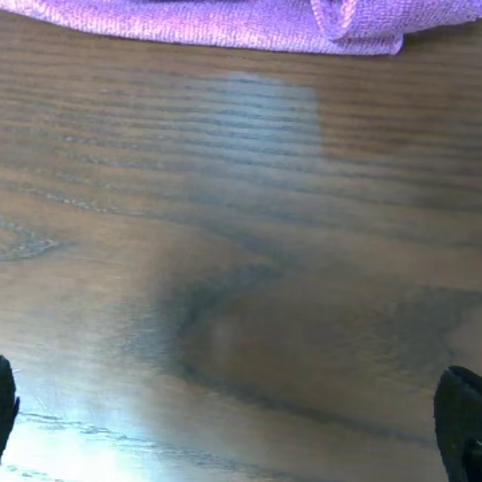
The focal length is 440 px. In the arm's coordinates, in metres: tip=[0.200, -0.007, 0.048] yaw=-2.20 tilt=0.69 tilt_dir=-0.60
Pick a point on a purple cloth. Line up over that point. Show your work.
Purple cloth: pixel (352, 27)
Where the gripper would land: (227, 382)
Gap right in the picture ≈ 0.043 m
Gap up in the picture ≈ 0.118 m
Picture right, in the arm's axes = (cos(yaw), sin(yaw)) = (cos(-2.20), sin(-2.20)) = (-0.589, -0.808)
Picture up, in the arm's axes = (-sin(yaw), cos(yaw)) = (0.808, -0.589)
Move = gap right × picture right + gap up × picture up = 0.043 × (-0.589, -0.808) + 0.118 × (0.808, -0.589) = (0.070, -0.104) m
Goal = tip + move = (0.200, -0.007) + (0.070, -0.104) = (0.270, -0.111) m
Distance to move = √(0.070² + (-0.104)²) = 0.125 m
Lined up before the move (within 0.02 m)? 0.125 ≥ 0.02, so no
